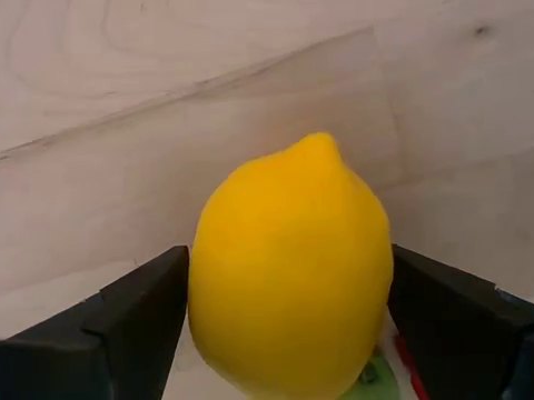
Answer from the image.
**What's the depth of the yellow lemon seen at column 292, row 270 in this frame?**
Close to 80 millimetres.

